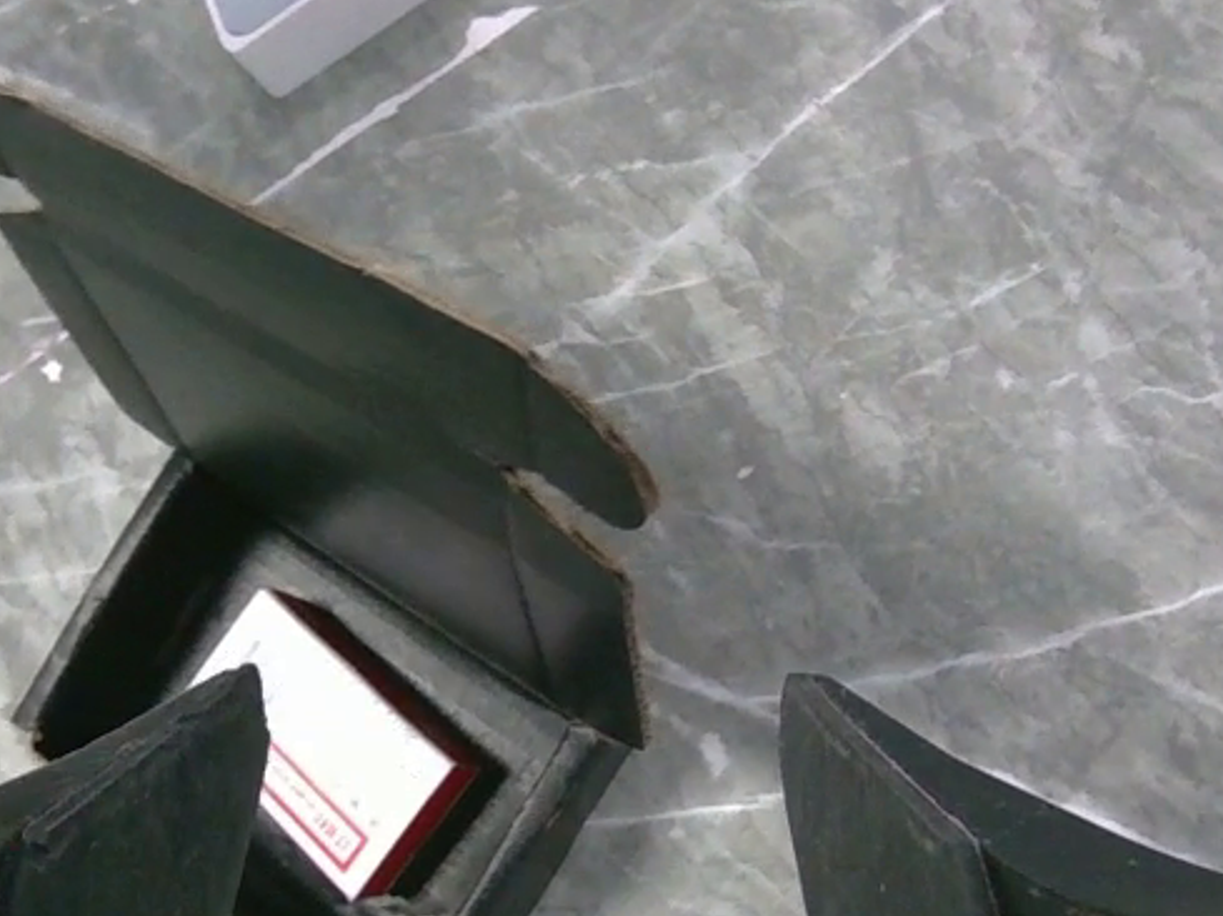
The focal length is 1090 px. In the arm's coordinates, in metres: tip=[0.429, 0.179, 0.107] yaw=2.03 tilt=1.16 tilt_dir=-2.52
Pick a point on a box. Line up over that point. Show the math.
Box: at (356, 419)
Where the gripper would land: (634, 739)
Offset right in the picture ≈ -0.032 m
Offset up in the picture ≈ 0.047 m
Picture right, in the arm's axes = (cos(yaw), sin(yaw)) = (cos(2.03), sin(2.03)) = (-0.443, 0.896)
Picture up, in the arm's axes = (-sin(yaw), cos(yaw)) = (-0.896, -0.443)
Move = offset right × picture right + offset up × picture up = -0.032 × (-0.443, 0.896) + 0.047 × (-0.896, -0.443) = (-0.028, -0.049) m
Target = tip + move = (0.429, 0.179) + (-0.028, -0.049) = (0.401, 0.130) m
Distance to move = √((-0.028)² + (-0.049)²) = 0.056 m
Lined up already (within 0.02 m)? 0.056 ≥ 0.02, so no
